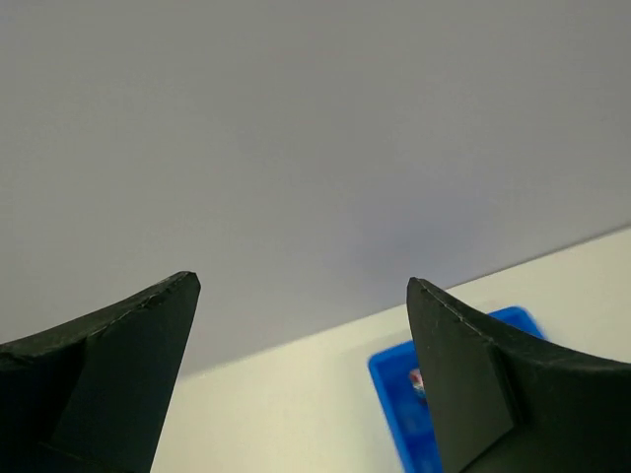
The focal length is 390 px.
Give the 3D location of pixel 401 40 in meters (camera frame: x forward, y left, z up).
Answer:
(0.316, -0.071, 0.164)

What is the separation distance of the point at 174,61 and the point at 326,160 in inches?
6.35

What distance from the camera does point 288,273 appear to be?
19.64 inches

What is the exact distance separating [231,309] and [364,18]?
1.259 feet

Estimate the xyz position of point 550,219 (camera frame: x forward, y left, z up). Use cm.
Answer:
(53.2, -32.6, 2.9)

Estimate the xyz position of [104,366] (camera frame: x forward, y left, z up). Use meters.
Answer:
(0.086, 0.047, -0.028)

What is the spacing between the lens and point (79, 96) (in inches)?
11.63

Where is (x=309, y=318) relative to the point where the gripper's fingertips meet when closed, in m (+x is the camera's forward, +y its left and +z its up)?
(0.432, 0.004, -0.101)

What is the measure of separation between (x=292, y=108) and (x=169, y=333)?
0.859 feet

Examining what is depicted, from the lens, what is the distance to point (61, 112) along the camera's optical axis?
30.1 cm

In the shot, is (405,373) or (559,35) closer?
(559,35)

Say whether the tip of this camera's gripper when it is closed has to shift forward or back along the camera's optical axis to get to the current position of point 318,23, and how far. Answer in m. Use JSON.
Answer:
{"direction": "forward", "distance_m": 0.144}

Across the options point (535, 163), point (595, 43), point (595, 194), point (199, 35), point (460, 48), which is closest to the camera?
point (199, 35)

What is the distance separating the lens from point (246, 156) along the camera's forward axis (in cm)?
36.4

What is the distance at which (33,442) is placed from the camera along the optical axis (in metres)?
0.068

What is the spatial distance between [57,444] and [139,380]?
0.102 feet

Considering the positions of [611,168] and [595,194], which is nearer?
[611,168]

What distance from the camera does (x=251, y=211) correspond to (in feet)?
1.356

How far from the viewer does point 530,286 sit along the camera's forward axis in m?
0.569

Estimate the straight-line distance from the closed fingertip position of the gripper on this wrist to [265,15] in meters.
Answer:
0.228

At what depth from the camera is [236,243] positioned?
44.3 centimetres

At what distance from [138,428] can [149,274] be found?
0.376m

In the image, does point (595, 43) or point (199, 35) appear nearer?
point (199, 35)

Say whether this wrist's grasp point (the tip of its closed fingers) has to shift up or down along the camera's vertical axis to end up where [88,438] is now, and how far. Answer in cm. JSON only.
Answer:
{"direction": "down", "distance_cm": 2.5}

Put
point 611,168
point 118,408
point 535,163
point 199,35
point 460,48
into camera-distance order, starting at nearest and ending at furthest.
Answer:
1. point 118,408
2. point 199,35
3. point 460,48
4. point 535,163
5. point 611,168

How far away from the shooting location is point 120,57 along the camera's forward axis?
11.16 inches

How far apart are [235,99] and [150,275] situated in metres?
0.240
